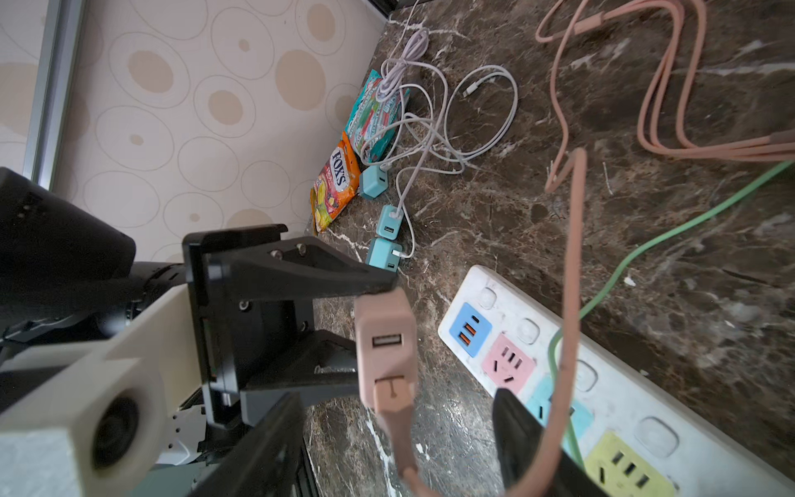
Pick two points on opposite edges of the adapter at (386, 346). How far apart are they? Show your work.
True size: about 2.5 cm
Edges: (356, 349), (416, 345)
Apparent size = sqrt((416 - 356)^2 + (349 - 345)^2) = 60 px
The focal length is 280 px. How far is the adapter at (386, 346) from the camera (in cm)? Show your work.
Distance = focal length * true size / apparent size = 280 * 2.5 / 60 = 11.7 cm
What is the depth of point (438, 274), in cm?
33.0
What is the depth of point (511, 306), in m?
0.227
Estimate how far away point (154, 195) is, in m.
0.542
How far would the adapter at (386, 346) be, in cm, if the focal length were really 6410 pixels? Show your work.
Distance = focal length * true size / apparent size = 6410 * 2.5 / 60 = 267.1 cm
